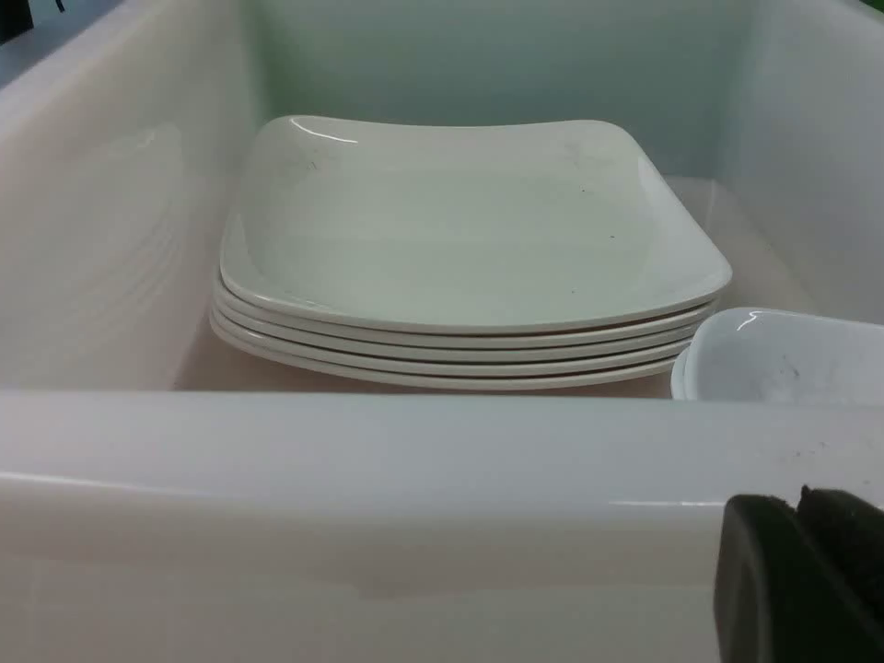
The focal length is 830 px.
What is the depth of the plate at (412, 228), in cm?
41.3
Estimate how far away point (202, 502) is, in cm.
14.3
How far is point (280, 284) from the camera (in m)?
0.386
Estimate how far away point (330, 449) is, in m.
0.150
